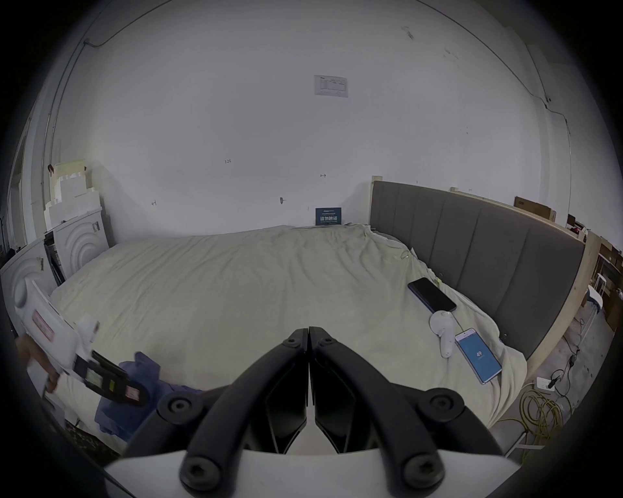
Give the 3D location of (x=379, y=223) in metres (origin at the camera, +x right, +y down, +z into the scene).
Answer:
(0.391, -0.152, 1.015)

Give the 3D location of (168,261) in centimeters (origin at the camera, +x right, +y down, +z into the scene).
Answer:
(-67.6, 5.8, 70.3)

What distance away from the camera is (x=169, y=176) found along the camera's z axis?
3.177 feet

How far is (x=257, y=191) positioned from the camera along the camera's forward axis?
1114mm

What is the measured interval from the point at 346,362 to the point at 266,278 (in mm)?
566

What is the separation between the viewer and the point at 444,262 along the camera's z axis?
20.36 inches

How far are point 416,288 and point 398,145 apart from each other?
1.09 meters

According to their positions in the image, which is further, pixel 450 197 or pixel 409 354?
pixel 450 197

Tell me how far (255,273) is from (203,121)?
1.08 m

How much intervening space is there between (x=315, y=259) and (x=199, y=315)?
46.3 centimetres

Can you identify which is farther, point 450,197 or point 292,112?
point 292,112

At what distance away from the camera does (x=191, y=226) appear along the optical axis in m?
1.13

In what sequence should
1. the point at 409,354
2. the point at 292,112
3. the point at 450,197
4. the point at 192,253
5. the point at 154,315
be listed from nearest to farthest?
1. the point at 409,354
2. the point at 154,315
3. the point at 450,197
4. the point at 192,253
5. the point at 292,112

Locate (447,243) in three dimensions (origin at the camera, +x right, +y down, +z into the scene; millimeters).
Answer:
(445, -22, 501)

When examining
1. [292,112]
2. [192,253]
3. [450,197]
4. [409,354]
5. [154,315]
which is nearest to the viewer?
[409,354]

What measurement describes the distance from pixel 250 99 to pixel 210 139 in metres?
0.37

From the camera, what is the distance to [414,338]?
14.05 inches

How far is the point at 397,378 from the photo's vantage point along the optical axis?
27.6cm

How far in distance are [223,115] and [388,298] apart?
132.7 cm

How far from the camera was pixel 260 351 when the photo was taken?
34.6cm

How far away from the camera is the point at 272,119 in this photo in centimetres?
94.9

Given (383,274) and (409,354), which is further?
(383,274)

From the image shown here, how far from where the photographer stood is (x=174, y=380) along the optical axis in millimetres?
241
